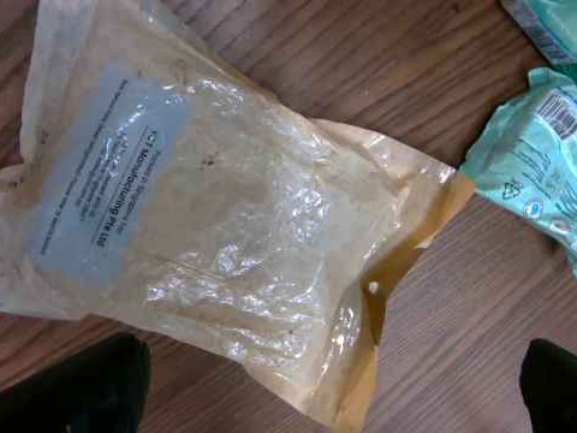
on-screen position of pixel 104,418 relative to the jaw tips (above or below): Below
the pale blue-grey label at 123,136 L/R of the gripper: Left
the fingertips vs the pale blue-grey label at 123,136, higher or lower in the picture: Lower
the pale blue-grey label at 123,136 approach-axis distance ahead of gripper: 6.9 centimeters
